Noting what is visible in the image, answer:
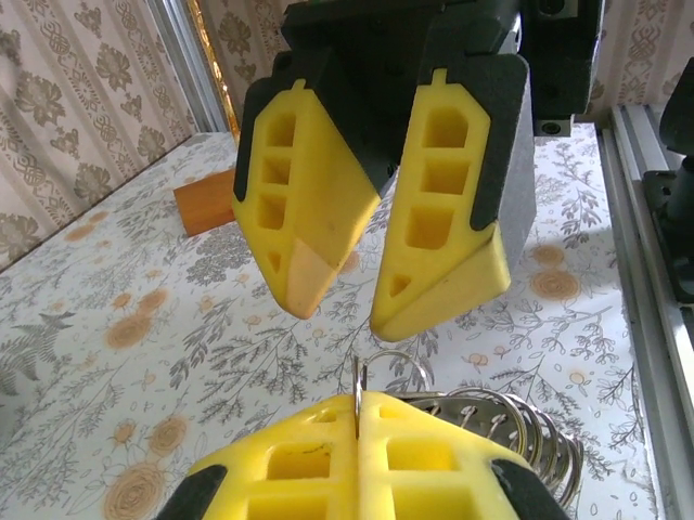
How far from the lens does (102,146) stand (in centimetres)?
67.6

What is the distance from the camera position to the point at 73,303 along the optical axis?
18.25 inches

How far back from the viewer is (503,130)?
0.302 feet

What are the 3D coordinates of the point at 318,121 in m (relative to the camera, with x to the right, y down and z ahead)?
(-0.009, -0.040, 0.122)

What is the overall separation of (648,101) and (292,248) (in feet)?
2.259

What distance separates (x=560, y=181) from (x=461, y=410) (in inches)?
13.36

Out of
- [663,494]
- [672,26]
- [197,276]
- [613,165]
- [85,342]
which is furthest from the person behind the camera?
[672,26]

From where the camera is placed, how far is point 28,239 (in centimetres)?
58.5

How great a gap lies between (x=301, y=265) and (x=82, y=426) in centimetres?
31.8

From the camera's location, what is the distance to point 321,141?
0.124 m

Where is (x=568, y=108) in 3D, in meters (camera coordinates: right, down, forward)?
(0.066, -0.046, 0.126)

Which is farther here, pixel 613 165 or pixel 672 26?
pixel 672 26

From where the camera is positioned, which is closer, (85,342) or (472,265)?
(472,265)

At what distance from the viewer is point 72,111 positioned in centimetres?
62.7

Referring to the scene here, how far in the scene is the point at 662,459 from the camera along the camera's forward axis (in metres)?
0.245

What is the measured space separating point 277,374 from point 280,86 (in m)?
0.262

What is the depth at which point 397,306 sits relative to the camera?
0.101m
